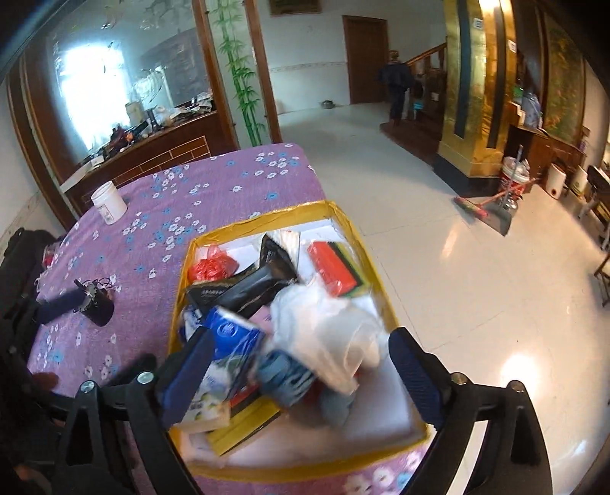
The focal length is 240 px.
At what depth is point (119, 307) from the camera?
31.6 centimetres

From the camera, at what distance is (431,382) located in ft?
0.212

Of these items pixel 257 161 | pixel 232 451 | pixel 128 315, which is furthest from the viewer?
pixel 257 161

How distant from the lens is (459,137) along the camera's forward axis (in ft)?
4.514

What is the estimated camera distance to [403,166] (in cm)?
197.8

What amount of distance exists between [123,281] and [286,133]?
320.4 centimetres

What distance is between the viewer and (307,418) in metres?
0.184

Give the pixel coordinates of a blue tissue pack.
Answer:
(233,335)

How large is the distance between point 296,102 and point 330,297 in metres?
4.650

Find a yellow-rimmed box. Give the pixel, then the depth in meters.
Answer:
[263,218], 0.340 meters

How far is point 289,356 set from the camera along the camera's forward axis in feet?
0.593

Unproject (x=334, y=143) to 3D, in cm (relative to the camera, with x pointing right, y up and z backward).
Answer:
(39.8, 141.3, -248.7)

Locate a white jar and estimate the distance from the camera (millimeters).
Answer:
(109, 203), 483 millimeters

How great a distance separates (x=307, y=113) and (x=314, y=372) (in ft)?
14.658

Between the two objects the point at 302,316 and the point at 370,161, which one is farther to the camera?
the point at 370,161

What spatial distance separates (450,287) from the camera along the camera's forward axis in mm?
1094

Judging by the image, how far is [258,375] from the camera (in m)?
0.178

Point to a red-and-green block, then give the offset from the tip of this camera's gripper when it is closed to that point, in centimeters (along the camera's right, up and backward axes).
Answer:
(336, 266), offset (3.8, 3.3, -13.3)

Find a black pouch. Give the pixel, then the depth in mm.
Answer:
(252, 286), 234 mm

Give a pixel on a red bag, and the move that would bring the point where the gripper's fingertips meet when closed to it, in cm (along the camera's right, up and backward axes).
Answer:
(208, 268), offset (-12.5, 3.0, -16.7)

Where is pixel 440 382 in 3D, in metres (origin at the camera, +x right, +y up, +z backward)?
(0.049, -0.042, -0.063)

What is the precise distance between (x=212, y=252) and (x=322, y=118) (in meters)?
3.818
